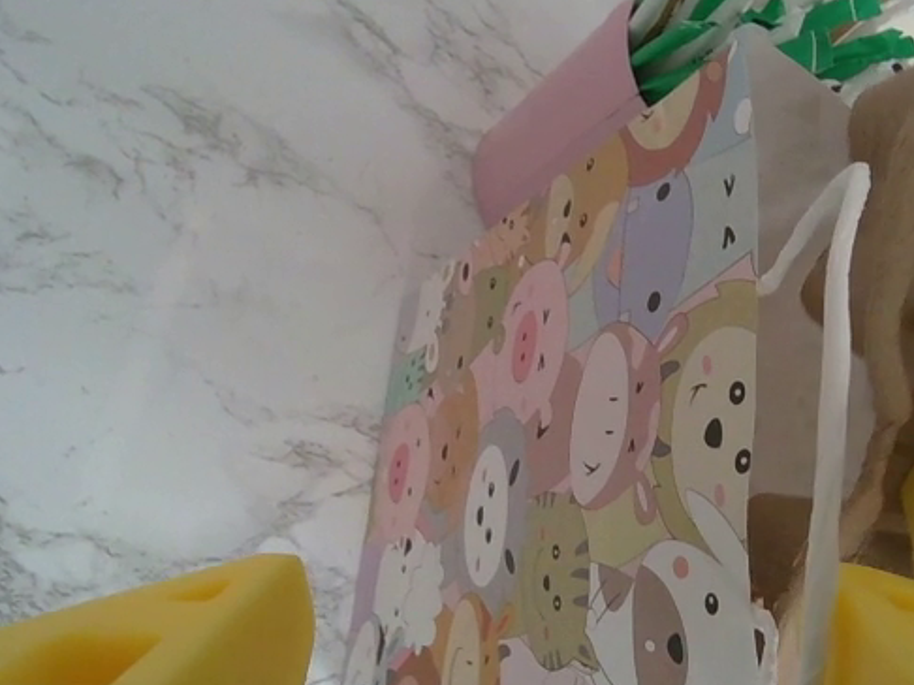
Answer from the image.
the 3d offset from hand to the pink cup in hand frame
0 inches right, 1 inch up, 12 inches forward
